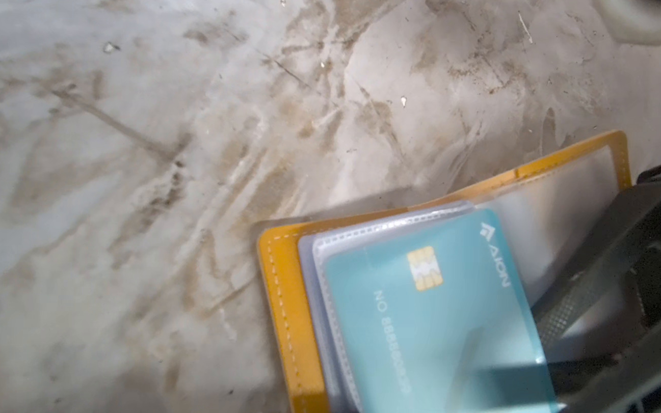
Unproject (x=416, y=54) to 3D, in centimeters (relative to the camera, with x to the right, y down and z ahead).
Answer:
(3.9, -6.3, 16.0)

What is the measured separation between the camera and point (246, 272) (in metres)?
0.10

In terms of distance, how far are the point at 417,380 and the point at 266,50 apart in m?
0.11

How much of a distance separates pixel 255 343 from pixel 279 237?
2.9 cm

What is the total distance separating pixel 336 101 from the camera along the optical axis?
0.13 metres

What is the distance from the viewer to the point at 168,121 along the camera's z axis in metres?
0.11

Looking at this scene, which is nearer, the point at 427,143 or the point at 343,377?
the point at 343,377

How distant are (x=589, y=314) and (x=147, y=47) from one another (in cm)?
15.9

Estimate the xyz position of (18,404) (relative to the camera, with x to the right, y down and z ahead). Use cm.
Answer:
(-6.9, 4.1, 7.5)

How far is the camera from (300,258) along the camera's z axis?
98 mm

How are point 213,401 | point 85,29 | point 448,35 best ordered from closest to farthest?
point 213,401, point 85,29, point 448,35

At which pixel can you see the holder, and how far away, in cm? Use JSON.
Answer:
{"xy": [283, 301], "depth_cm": 9.5}

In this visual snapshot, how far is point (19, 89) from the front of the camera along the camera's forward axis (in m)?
0.10

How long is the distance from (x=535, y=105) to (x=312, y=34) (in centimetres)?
12.4

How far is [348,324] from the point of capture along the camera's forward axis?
9.0cm

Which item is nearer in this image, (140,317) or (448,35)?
(140,317)

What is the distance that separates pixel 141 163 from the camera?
0.10 m

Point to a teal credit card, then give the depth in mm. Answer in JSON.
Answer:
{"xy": [437, 343], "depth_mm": 91}

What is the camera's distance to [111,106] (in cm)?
10.3
